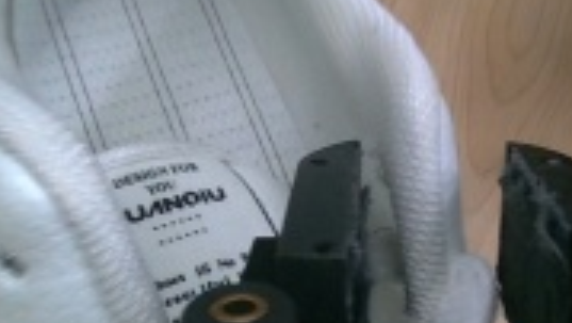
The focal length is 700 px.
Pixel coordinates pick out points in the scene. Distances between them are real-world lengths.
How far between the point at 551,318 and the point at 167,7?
0.131 metres

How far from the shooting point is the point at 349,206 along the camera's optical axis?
0.294 ft

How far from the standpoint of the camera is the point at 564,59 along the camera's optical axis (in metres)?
0.246

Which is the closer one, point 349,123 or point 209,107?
point 349,123

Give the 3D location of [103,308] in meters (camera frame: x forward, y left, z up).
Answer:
(0.105, 0.027, -0.022)

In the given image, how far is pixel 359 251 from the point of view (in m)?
0.087

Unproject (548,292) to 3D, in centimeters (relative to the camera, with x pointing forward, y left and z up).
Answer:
(8.3, -3.3, -1.6)

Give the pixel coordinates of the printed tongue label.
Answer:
(174,206)

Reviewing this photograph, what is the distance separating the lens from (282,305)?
0.243ft

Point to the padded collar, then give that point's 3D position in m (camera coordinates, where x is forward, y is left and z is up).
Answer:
[423, 171], at (0.106, -0.021, -0.002)

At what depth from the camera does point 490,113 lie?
0.228 metres

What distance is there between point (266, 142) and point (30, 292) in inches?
2.87

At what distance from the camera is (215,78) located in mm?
176

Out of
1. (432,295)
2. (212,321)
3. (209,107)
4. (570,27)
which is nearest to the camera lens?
(212,321)

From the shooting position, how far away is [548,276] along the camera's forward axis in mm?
83

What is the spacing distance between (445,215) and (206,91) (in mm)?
86

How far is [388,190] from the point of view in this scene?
11.4 cm

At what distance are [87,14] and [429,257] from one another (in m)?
0.119

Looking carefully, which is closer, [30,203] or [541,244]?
[541,244]
